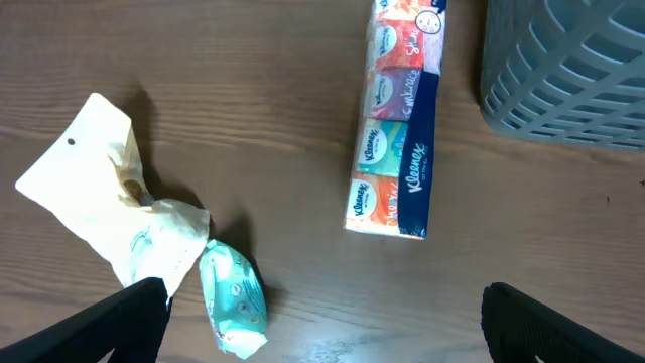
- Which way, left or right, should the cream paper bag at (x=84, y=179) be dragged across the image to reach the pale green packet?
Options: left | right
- right
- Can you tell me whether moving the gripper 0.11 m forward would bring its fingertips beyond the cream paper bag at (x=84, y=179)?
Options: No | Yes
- No
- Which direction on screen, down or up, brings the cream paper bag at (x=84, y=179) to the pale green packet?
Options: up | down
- down
